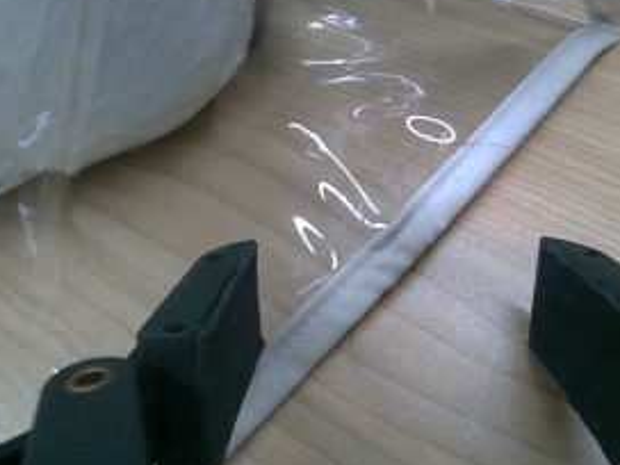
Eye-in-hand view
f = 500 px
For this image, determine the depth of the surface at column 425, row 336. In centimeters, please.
12 centimeters
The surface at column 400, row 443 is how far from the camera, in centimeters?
11 centimeters
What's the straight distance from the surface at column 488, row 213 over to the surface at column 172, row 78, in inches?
4 inches
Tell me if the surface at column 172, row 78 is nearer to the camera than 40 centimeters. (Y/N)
Y
